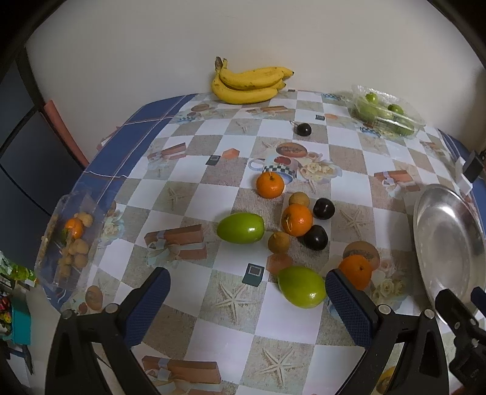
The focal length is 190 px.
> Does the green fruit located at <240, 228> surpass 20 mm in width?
yes
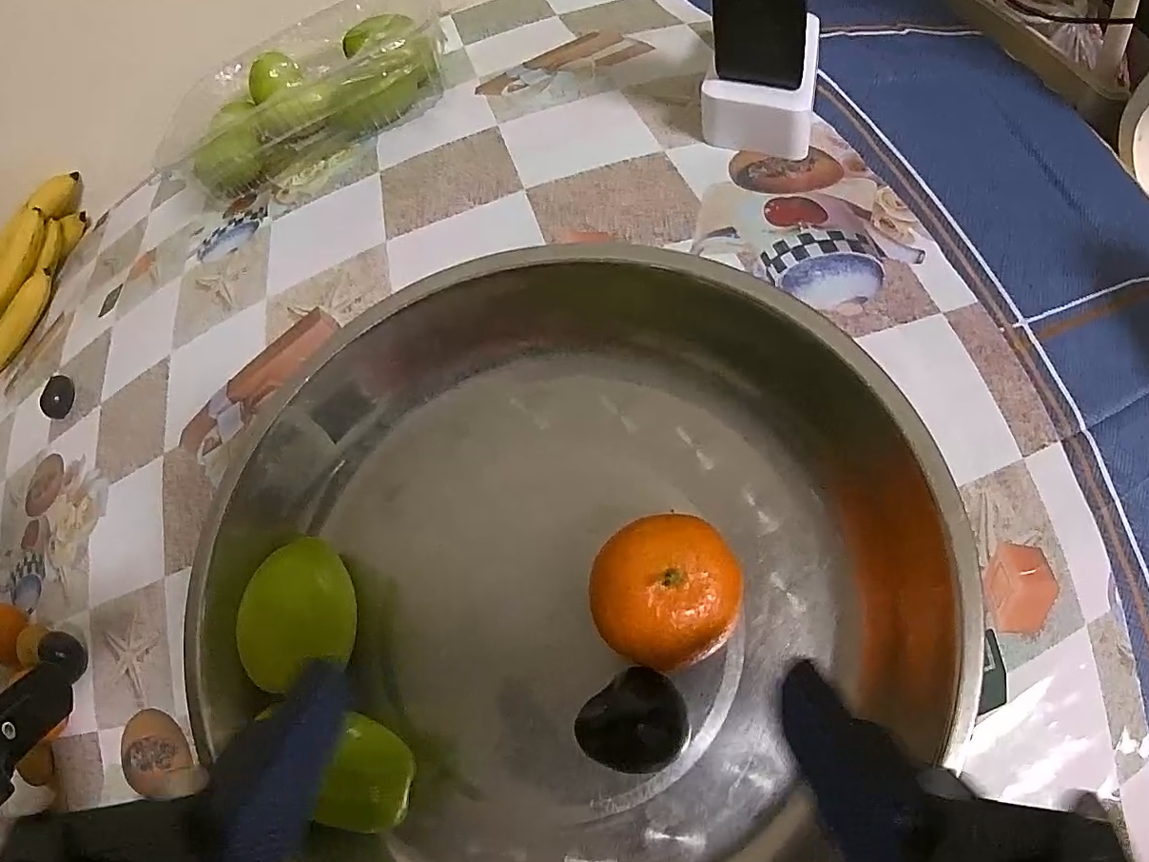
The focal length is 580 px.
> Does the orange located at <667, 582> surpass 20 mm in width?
yes
